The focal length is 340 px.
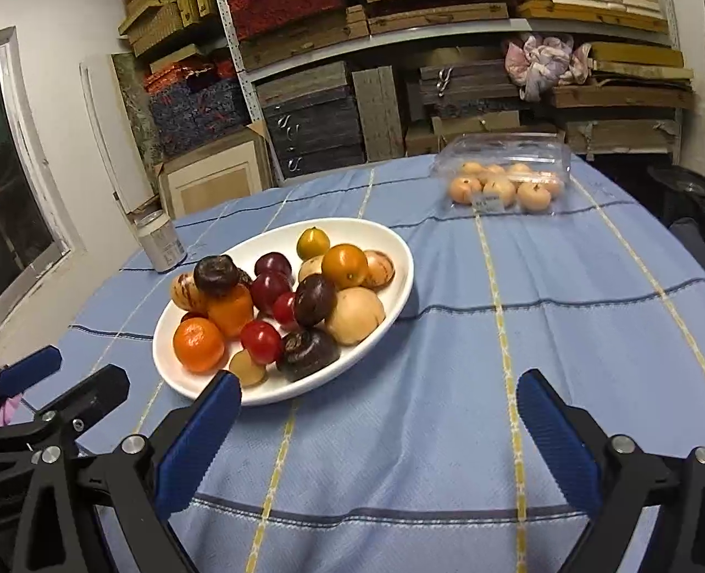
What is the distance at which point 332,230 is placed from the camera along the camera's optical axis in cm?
38.3

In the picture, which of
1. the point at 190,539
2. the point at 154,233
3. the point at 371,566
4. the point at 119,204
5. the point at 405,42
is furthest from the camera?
the point at 119,204

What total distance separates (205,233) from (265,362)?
445 millimetres

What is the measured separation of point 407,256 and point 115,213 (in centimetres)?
153.9

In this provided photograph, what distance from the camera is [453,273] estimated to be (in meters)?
0.31

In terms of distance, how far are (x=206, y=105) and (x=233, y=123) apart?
18.3 cm

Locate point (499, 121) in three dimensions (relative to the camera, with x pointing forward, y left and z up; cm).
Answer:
(109.8, -55.7, 63.5)

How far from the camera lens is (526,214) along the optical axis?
35.7 cm

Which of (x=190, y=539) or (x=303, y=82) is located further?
(x=303, y=82)

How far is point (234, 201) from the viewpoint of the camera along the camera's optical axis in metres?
0.68

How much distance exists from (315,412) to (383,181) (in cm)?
42.1

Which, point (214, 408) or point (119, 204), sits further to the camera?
point (119, 204)

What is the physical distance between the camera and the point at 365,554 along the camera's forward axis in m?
0.14

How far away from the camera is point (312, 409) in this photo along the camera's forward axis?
8.99 inches

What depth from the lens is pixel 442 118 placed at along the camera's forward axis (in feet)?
3.77

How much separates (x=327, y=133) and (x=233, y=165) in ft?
1.38

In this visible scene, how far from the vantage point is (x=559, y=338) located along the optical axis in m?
0.21

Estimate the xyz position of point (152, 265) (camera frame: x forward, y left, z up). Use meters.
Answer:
(0.541, 0.368, 0.037)

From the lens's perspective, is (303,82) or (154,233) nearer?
(154,233)

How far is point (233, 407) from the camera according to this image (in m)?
0.10

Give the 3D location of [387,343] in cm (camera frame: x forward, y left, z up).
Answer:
(26.1, -2.7, -4.5)

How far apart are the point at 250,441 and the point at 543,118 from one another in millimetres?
1429

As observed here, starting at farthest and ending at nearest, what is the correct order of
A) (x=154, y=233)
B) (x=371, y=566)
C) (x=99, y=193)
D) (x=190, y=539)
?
(x=99, y=193), (x=154, y=233), (x=190, y=539), (x=371, y=566)
